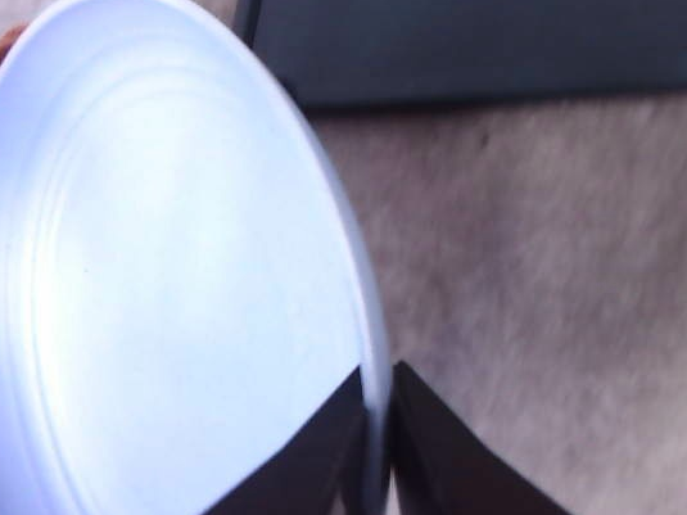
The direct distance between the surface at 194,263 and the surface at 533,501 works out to 12.1 centimeters.
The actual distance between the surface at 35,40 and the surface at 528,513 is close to 17.1 centimeters.
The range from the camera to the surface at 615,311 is 19.4 centimeters.
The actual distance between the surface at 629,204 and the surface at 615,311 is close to 3.7 centimeters.
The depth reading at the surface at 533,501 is 7.2 centimeters.
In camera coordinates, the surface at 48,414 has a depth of 21.8 centimeters.
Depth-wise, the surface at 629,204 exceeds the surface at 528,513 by 12.7 centimeters.
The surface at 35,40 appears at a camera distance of 16.6 centimeters.
